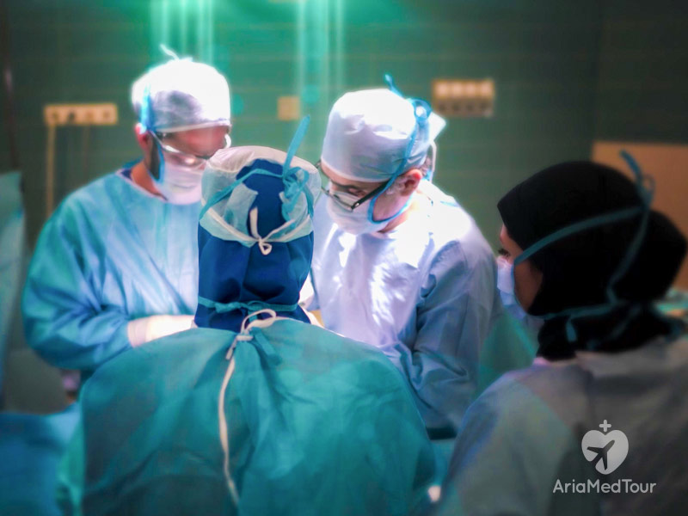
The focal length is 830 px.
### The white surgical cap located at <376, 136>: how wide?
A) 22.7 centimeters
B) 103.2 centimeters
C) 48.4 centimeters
A

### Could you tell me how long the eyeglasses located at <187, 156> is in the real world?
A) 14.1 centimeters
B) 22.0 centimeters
A

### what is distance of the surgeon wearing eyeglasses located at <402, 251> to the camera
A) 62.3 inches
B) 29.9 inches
A

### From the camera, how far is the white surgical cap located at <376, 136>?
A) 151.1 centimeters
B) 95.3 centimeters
A

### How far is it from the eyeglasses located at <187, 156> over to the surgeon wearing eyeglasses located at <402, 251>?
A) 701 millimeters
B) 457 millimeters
B

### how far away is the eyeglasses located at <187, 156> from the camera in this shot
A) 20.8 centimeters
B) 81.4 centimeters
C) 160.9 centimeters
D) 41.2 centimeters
C

